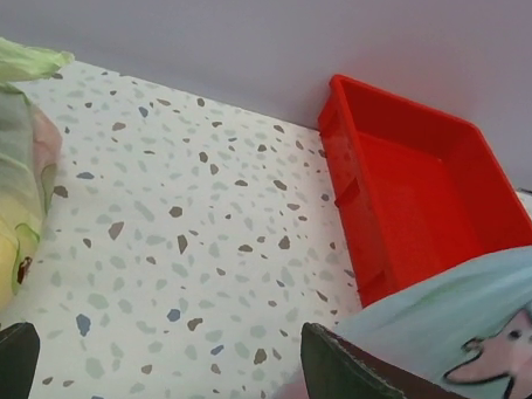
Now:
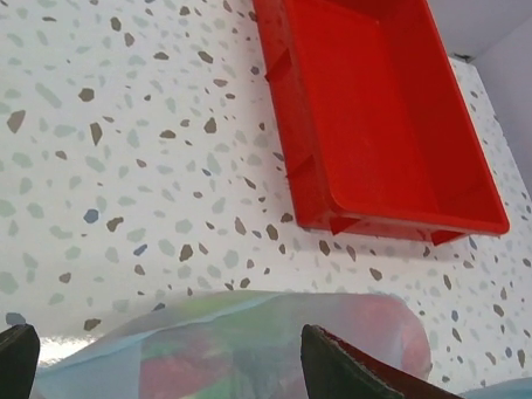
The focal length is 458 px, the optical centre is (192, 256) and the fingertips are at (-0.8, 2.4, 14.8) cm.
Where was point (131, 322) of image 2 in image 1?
out of view
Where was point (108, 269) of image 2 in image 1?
[186, 365]
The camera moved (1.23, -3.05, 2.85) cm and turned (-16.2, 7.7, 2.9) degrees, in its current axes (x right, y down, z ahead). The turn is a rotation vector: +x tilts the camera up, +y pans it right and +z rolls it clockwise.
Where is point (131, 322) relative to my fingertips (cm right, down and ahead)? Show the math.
In image 1: out of view, so can't triangulate
Estimated depth ≈ 37.8 cm
Right of the camera = (x - centre x) × depth / focal length = (131 - 192) × 37.8 / 458 = -5.0 cm
Down from the camera = (y - centre y) × depth / focal length = (322 - 256) × 37.8 / 458 = 5.4 cm
From the fingertips = (right, down, depth) - fingertips = (-5.0, 5.4, 37.8) - (-0.8, 2.4, 14.8) = (-4.2, 3.0, 23.0) cm
Would the fingertips close on that exact spot? no
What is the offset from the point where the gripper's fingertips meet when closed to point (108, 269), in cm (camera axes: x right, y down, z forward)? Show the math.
In image 1: (186, 365)
Lens distortion: small
With the camera's turn undone = (186, 365) rotated by (16.2, -7.7, -2.9) degrees = (127, 236)
Parallax in y = 236 - 269 = -33 px
Pixels from centre = 236 - 256 = -20 px
Depth = (focal length × move down - pixels from centre × move ahead) / parallax = (458 × (-3.05) - (-20) × 2.85) / (-33) = (-1396.9 - (-57)) / (-33) = -1339.9 / (-33) = 40.6 cm
Right of the camera = (x - centre x) × depth / focal length = (108 - 192) × 40.6 / 458 = -7.4 cm
Down from the camera = (y - centre y) × depth / focal length = (269 - 256) × 40.6 / 458 = 1.2 cm
From the fingertips = (right, down, depth) - fingertips = (-7.4, 1.2, 40.6) - (-0.8, 2.4, 14.8) = (-6.6, -1.2, 25.8) cm
Would the fingertips close on that exact spot? no
